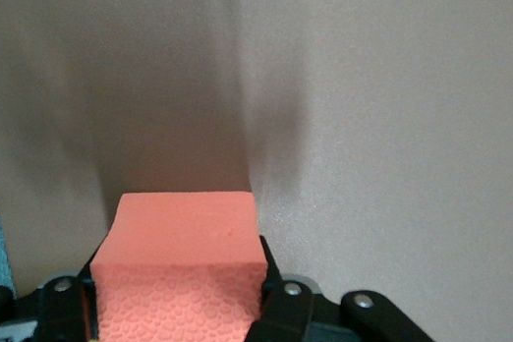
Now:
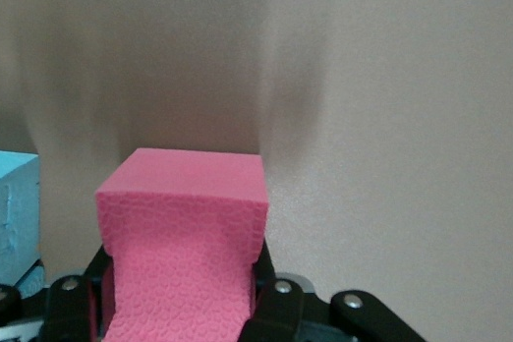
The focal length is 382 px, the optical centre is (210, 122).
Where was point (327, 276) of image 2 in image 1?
[315, 172]
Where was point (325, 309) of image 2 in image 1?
on the gripper
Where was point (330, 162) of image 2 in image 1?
[296, 35]
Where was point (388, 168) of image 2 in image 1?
[364, 32]
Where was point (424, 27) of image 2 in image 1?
out of view
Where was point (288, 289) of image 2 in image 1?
on the gripper
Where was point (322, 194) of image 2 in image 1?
[293, 75]
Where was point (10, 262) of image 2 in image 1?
out of view
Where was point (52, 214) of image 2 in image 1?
out of view
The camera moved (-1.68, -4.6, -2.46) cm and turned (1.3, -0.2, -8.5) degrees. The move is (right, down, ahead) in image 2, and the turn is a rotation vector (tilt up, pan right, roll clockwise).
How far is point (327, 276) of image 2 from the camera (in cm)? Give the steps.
Match in image 1: (315, 172)
Lens distortion: small
Corrected for the turn = (315, 172) rotated by (-1.3, 0.2, 8.5) degrees = (308, 196)
Shift in y = 196 − 276 = -80 px
Pixels from centre = 196 − 122 = 74 px
Depth = (focal length × move down − pixels from centre × move ahead) / shift = (382 × (-4.6) − 74 × (-2.46)) / (-80) = (-1757.2 − (-182.04)) / (-80) = -1575.16 / (-80) = 19.7 cm
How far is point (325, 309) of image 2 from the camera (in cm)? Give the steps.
Match in image 1: it moves with the camera, so can't triangulate
Depth by eye ≈ 11.2 cm
